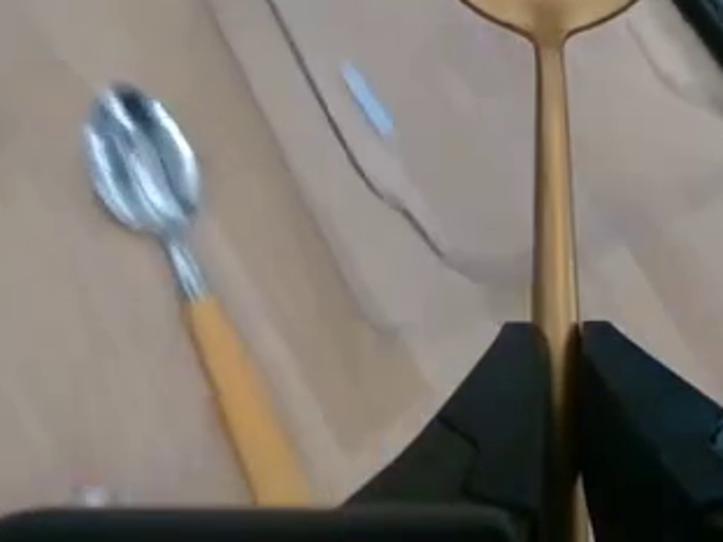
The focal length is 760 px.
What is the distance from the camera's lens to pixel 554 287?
4.12 inches

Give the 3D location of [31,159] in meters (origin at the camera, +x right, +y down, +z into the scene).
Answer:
(-0.135, -0.047, 0.335)

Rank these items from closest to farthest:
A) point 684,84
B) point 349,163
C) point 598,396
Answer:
1. point 598,396
2. point 349,163
3. point 684,84

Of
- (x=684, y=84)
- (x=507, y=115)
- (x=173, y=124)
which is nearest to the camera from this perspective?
(x=173, y=124)

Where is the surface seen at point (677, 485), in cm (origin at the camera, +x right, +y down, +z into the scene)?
(2.6, 1.8, 6.0)

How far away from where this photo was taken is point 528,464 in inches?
2.56

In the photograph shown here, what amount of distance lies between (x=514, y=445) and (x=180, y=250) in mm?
281

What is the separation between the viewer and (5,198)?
327mm

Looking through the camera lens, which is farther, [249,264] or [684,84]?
[684,84]

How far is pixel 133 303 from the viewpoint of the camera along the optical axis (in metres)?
0.33

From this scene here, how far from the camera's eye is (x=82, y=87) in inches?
13.83

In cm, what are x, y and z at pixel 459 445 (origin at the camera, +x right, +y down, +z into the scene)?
(0.9, 1.6, 6.9)

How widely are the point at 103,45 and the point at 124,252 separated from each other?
10.2 cm

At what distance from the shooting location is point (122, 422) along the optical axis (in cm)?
30.8

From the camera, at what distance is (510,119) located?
1.340ft

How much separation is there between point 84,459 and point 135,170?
11.4 centimetres

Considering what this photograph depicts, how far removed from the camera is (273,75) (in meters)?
0.38

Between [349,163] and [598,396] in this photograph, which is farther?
[349,163]

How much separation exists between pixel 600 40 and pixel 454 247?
186mm

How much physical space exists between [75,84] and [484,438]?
12.87 inches

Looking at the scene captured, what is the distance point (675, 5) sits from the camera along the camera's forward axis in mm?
480

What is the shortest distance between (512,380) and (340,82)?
12.75 inches

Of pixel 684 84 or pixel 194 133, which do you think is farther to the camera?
pixel 684 84
